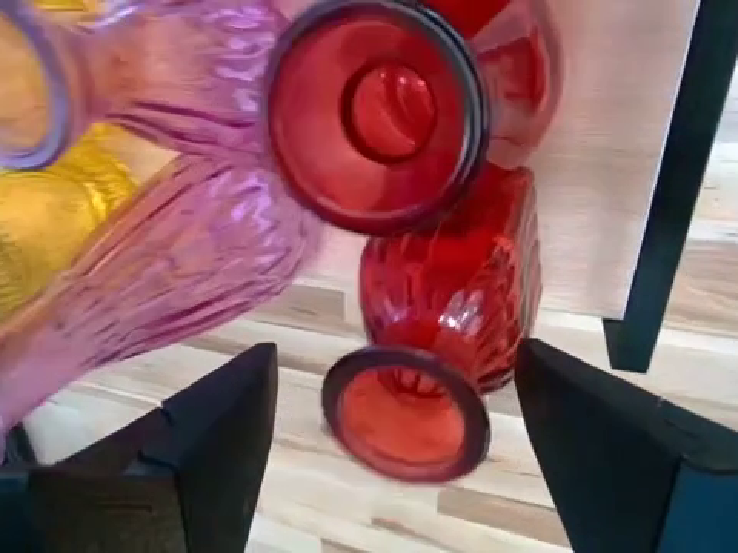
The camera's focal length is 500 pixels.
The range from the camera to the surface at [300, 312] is seventeen inches.
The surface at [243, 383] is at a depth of three inches.
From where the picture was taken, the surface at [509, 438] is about sixteen inches away.
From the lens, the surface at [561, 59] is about six inches away.
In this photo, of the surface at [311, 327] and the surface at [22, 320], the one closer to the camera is the surface at [22, 320].
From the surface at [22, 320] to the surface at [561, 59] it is seven inches.
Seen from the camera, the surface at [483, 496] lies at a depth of eighteen inches.
